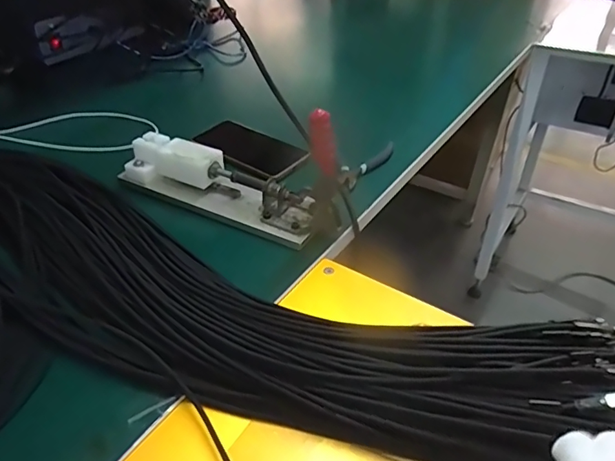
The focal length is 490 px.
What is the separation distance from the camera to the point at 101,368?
14.95 inches

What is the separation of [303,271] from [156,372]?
0.567 ft

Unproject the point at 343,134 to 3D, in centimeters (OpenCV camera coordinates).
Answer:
(12.6, -33.7, 174.3)

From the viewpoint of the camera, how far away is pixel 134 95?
919mm

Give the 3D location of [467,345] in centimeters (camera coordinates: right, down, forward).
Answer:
(11.6, 8.4, 36.8)

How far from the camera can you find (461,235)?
178.6 cm

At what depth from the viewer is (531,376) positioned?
34.4cm

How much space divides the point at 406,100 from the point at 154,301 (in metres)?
1.35

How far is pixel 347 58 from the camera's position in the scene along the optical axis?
1.65m

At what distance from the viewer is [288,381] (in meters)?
0.36

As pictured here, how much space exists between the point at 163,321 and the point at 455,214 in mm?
1526

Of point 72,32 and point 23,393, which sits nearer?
point 23,393

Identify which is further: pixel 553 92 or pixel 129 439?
pixel 553 92

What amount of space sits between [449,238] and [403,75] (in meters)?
0.58

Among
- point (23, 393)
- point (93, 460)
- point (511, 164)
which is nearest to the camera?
point (93, 460)

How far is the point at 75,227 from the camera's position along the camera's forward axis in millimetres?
497

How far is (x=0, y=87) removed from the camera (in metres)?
0.81

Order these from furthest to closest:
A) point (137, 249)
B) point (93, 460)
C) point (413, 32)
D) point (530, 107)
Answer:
point (413, 32) > point (530, 107) > point (137, 249) > point (93, 460)

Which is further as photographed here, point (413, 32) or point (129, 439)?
point (413, 32)

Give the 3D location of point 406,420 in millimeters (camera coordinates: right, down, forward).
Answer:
(68, 132, 347)

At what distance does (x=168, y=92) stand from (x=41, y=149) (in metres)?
0.33

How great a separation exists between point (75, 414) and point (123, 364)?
47mm

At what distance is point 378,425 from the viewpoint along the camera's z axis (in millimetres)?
350
